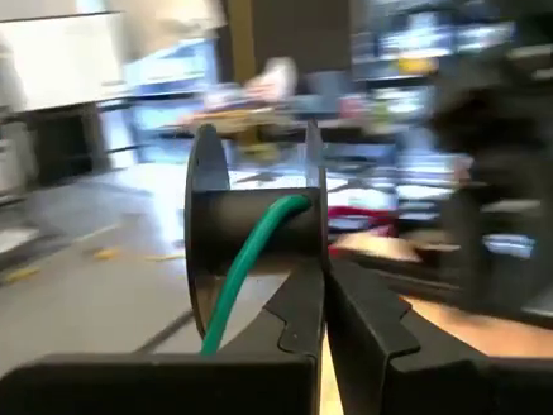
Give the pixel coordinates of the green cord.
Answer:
(237, 275)

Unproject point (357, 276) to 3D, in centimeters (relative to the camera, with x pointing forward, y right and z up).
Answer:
(9.0, 1.8, -1.5)

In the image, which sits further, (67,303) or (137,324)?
(67,303)

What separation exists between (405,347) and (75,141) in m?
5.05

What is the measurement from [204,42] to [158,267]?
2.42 metres

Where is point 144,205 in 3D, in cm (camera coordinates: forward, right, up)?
(390.4, -125.0, 1.7)

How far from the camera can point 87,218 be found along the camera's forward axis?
371.5cm

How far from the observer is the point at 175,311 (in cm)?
216.7

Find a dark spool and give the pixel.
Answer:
(224, 227)

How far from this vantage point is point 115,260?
9.328 feet

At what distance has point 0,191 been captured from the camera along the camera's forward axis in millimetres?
3692

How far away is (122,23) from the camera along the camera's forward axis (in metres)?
4.47

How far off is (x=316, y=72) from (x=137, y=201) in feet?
6.94

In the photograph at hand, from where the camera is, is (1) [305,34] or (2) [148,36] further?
(2) [148,36]

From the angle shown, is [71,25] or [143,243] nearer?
[143,243]

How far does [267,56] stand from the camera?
12.150 ft

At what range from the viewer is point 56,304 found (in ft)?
7.71

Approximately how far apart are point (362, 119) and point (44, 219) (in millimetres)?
3177

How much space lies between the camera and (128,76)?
15.179ft
